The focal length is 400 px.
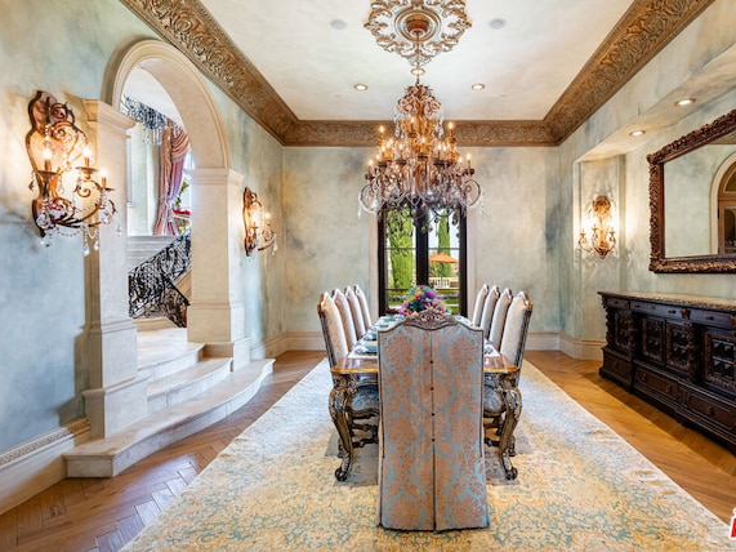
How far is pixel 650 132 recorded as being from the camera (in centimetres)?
461

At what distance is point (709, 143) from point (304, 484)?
185 inches

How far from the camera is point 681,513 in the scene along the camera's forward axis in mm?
2132

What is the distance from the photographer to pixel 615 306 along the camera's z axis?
4737mm

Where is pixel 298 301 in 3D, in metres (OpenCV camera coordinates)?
(-1.18, 0.43, 6.85)

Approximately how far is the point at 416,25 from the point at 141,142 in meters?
9.37

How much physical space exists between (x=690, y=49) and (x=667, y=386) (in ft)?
9.71

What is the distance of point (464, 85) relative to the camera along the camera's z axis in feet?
17.0

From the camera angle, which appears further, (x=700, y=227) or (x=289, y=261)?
(x=289, y=261)

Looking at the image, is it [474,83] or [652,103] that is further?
[474,83]

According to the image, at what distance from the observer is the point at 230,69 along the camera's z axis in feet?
15.1

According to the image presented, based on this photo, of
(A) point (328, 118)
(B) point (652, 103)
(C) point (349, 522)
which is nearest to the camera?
(C) point (349, 522)

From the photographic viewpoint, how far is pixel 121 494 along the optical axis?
2481 millimetres

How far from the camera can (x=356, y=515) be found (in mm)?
2210

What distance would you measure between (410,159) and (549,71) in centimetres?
252

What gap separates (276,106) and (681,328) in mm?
5568

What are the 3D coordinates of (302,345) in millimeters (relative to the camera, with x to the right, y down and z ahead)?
(-1105, 1168, 6812)

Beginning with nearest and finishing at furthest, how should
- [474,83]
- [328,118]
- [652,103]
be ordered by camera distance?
1. [652,103]
2. [474,83]
3. [328,118]

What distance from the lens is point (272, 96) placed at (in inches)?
216

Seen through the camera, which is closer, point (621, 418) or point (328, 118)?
point (621, 418)

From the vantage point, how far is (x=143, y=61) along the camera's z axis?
11.4 ft

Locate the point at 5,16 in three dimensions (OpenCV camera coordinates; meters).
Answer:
(-2.07, -1.49, 2.35)

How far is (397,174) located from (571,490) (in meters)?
2.80
